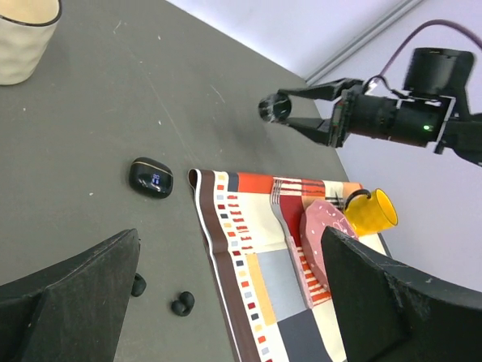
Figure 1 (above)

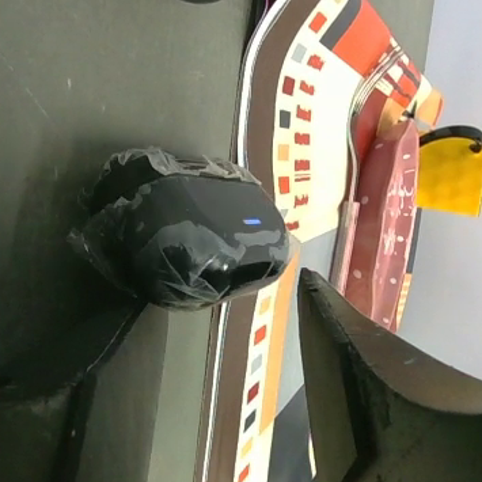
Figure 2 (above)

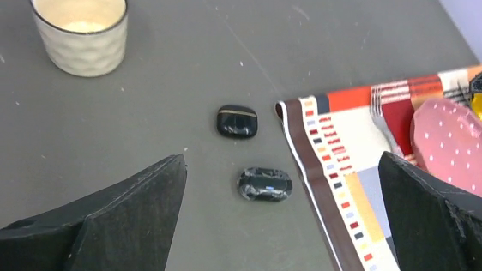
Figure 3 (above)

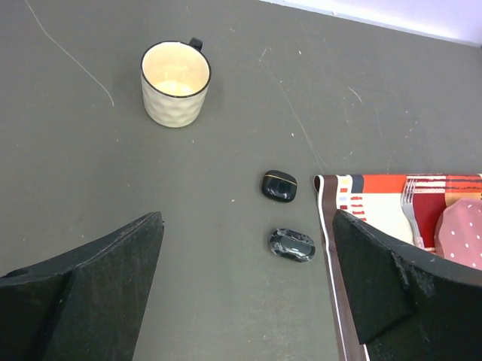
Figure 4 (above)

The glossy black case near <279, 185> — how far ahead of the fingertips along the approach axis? 7.6 inches from the fingertips.
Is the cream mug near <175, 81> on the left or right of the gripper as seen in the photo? Left.
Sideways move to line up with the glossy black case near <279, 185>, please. Something like 1.9 inches right.
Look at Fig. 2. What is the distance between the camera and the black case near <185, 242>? Depth: 4.1 inches.
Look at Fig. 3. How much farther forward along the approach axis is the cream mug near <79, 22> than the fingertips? Around 10.0 inches forward.
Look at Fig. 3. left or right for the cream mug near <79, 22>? I'd say left.
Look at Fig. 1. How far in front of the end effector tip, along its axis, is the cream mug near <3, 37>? About 7.2 inches.
